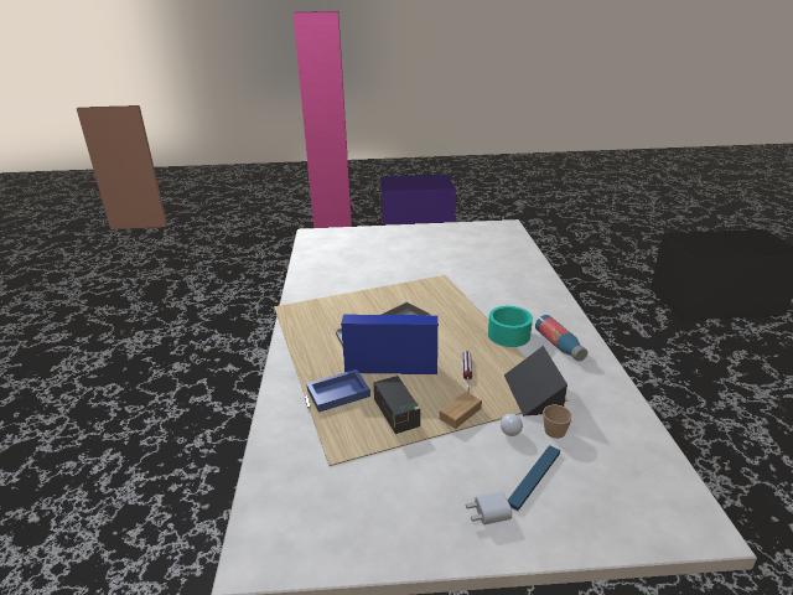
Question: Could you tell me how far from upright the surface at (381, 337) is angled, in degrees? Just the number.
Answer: 0

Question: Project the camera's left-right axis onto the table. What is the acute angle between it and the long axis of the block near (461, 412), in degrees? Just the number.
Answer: 46

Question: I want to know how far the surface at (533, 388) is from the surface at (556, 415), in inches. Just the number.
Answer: 3

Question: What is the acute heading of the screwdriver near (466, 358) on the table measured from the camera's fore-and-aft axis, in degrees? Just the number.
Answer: 5

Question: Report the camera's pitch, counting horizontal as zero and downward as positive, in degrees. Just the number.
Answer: 29

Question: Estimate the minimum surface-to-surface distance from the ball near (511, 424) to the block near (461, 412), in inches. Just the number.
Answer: 2

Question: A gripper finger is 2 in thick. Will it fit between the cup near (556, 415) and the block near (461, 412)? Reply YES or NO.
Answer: YES

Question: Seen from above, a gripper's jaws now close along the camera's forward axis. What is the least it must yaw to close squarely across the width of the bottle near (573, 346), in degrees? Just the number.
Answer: 69

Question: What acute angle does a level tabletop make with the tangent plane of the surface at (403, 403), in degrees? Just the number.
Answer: 0

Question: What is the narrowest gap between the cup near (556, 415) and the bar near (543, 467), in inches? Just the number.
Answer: 1

